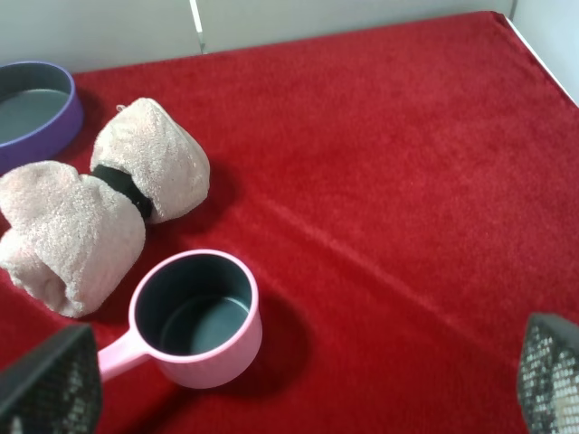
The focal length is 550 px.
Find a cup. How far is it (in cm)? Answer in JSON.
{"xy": [194, 314], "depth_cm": 41.9}
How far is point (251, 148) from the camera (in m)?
0.538
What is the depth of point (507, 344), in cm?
39.0
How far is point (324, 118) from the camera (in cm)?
56.1
